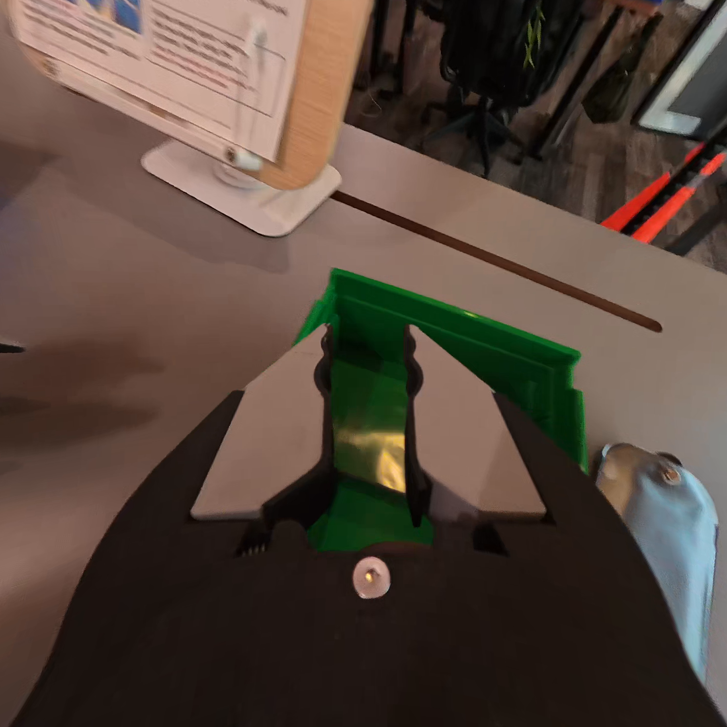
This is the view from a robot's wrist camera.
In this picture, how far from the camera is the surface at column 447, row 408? The depth is 88 millimeters.
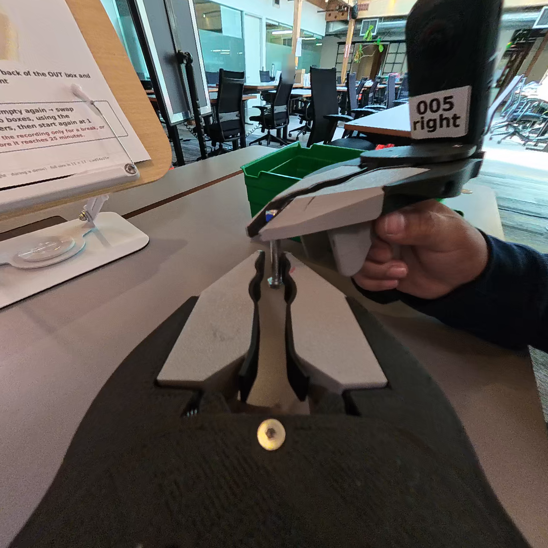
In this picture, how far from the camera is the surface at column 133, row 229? The depth is 384 millimeters.
